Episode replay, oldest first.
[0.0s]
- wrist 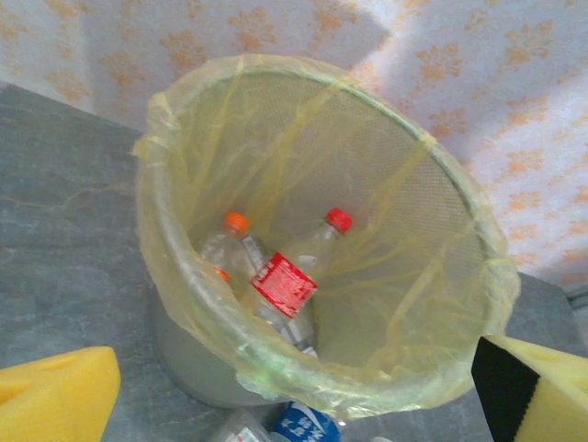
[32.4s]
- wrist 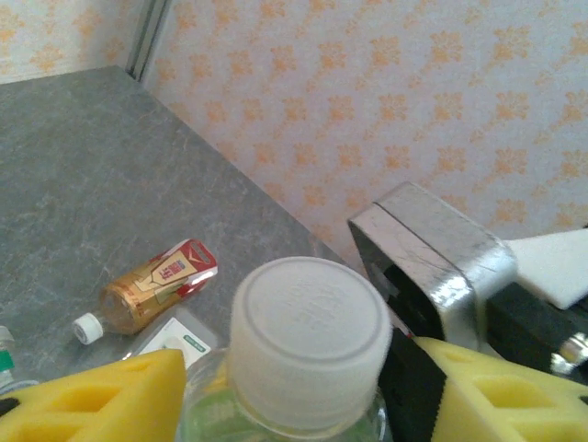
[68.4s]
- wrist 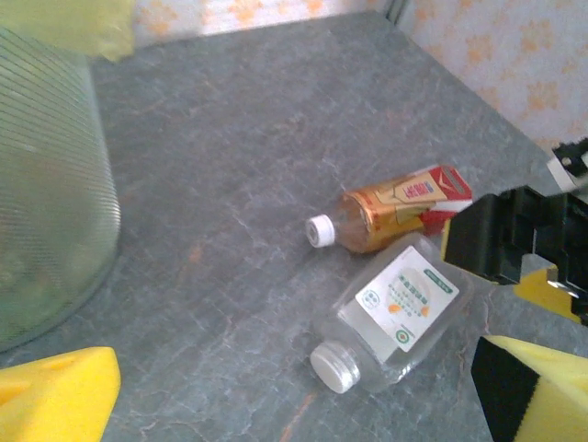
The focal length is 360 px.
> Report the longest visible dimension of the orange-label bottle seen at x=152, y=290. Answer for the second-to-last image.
Estimated 185 mm.
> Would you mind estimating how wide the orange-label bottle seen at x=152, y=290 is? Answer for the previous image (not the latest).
My estimate is 62 mm.
